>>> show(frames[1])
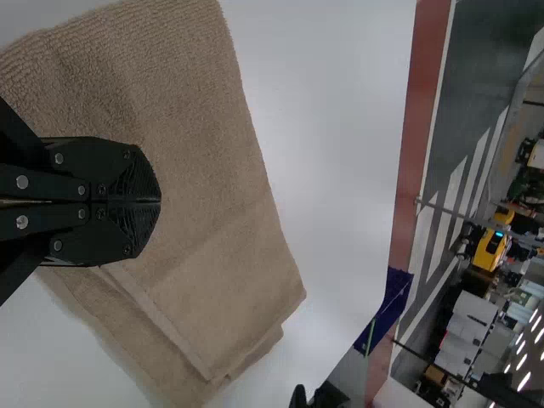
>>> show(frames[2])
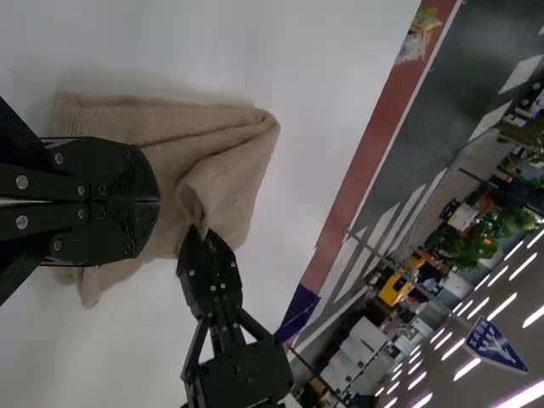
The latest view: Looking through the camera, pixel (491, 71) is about 430.4 centimeters away.
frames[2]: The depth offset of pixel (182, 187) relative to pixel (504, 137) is -699.0 centimeters.
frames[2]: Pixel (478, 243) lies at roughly 979.3 centimeters from the camera.
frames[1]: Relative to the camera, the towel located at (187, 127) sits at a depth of 25.2 centimeters.
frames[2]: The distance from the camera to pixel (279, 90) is 37.8 centimeters.
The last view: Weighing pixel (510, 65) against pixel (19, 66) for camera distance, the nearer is pixel (19, 66).
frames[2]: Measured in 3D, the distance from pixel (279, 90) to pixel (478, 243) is 1132.1 centimeters.
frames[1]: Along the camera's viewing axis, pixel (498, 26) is 355.0 centimeters out.
